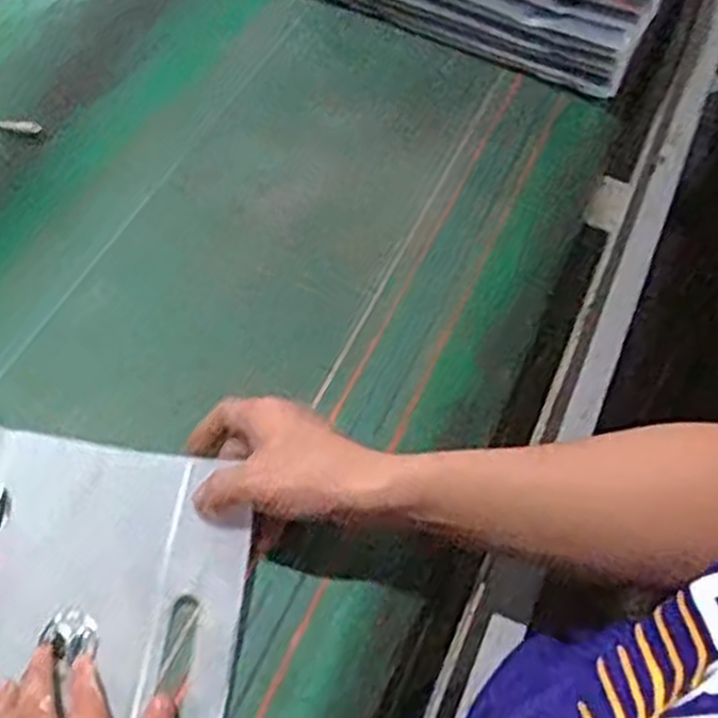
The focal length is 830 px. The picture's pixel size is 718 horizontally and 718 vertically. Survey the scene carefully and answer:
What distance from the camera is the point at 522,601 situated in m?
0.576

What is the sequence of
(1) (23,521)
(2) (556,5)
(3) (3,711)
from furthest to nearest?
(2) (556,5) → (1) (23,521) → (3) (3,711)

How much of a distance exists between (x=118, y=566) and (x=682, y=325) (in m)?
0.568

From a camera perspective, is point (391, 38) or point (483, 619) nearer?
point (483, 619)

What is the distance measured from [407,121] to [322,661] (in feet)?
1.539

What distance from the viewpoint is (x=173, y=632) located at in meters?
0.537

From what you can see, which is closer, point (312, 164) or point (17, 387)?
point (17, 387)

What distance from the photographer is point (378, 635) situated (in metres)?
0.557

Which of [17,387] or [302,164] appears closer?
[17,387]

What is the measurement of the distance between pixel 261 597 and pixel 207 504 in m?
0.070

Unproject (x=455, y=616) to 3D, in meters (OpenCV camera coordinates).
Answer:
(0.056, 0.154, 0.560)

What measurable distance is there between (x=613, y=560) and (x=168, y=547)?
26.5 centimetres

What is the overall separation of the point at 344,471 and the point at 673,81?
0.513 m

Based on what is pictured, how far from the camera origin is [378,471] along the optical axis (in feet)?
1.660

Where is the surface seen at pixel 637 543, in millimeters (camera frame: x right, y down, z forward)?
(144, 92, 479)

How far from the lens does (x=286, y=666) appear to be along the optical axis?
0.543m

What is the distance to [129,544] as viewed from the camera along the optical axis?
1.814 feet

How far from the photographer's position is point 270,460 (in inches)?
20.18

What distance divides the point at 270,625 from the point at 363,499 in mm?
113

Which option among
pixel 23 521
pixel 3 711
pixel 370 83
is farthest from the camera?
pixel 370 83

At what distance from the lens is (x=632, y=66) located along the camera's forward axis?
2.454 feet

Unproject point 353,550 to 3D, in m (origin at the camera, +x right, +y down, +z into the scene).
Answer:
(-0.007, 0.118, 0.566)

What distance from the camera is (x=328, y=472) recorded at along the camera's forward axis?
50.8cm
